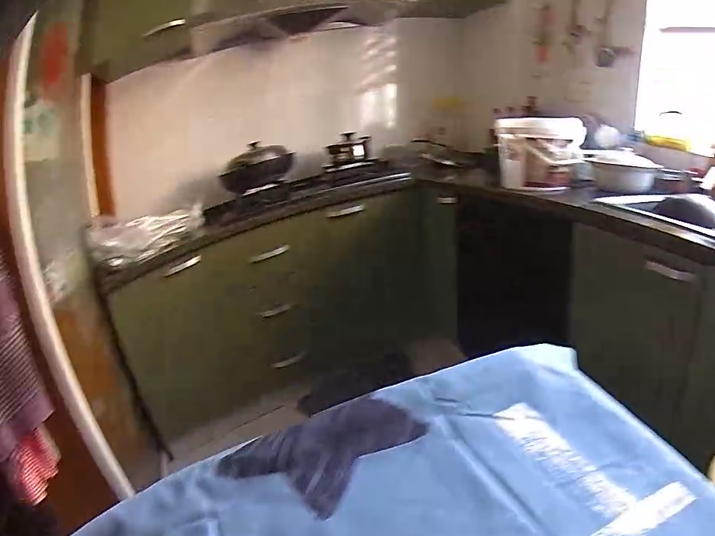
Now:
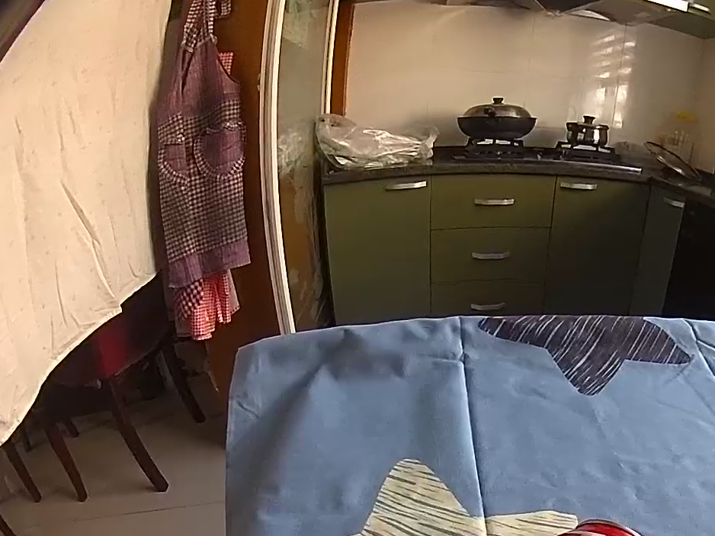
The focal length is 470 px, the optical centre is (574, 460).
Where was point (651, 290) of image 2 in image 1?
[442, 295]
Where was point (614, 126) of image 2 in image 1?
[385, 130]
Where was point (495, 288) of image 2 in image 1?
[290, 340]
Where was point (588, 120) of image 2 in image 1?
[347, 137]
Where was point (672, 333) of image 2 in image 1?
[406, 403]
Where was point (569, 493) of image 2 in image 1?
out of view
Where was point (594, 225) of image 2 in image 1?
[372, 245]
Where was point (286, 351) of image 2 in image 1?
out of view
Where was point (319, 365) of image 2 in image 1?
out of view
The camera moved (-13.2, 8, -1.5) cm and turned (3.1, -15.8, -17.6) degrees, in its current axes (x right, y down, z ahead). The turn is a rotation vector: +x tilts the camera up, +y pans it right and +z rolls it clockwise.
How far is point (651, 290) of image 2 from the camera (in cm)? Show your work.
Same point in image 1: (442, 295)
Lens distortion: too large to triangulate
Depth: about 178.8 cm
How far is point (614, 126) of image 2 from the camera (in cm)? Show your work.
Same point in image 1: (385, 130)
Lens distortion: too large to triangulate
Depth: about 185.7 cm
